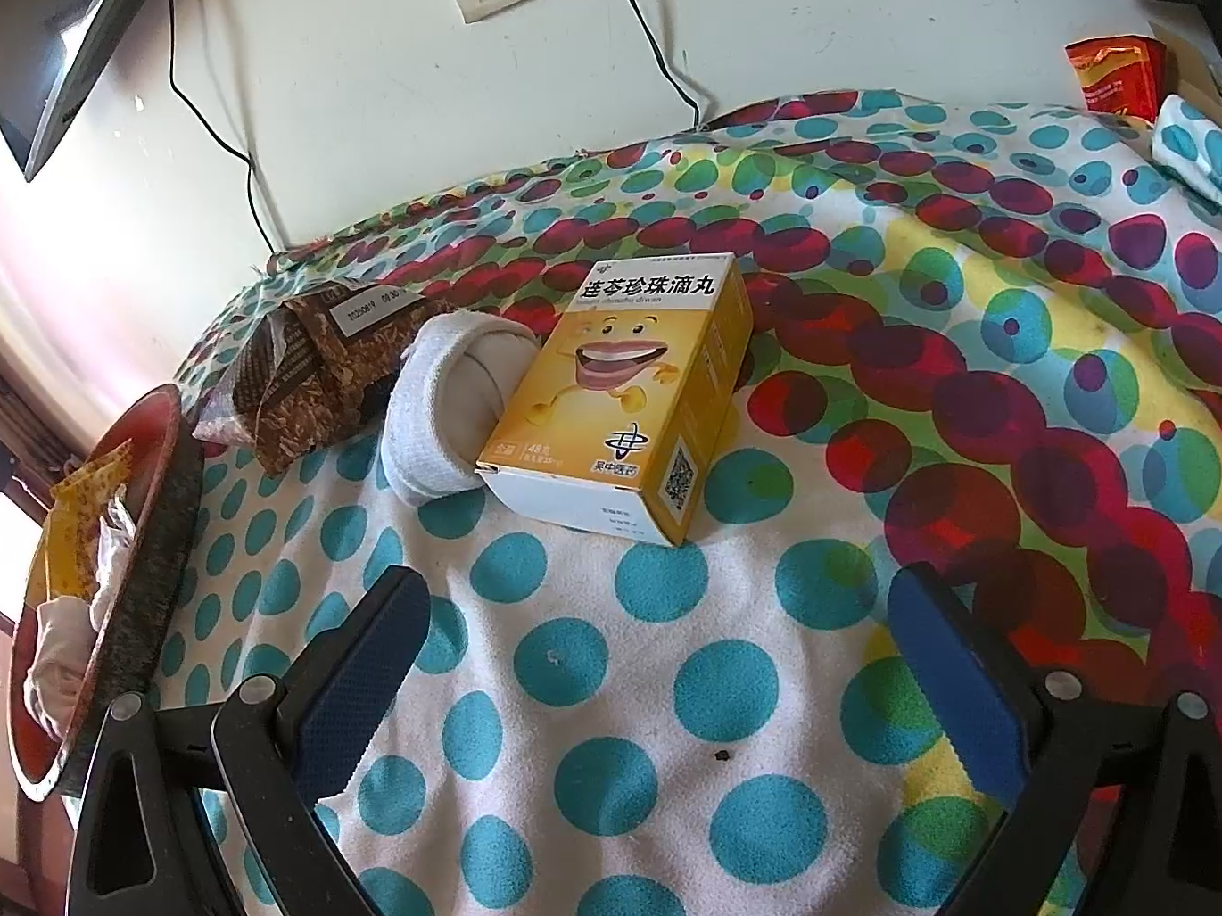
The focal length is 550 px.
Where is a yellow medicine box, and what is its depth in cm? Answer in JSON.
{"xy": [607, 433], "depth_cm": 13.0}
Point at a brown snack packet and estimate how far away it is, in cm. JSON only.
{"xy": [315, 368], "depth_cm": 17.8}
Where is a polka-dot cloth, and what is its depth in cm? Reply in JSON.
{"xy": [1044, 373], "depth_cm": 13.1}
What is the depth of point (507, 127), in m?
0.319
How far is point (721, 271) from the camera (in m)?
0.157
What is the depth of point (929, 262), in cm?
16.6
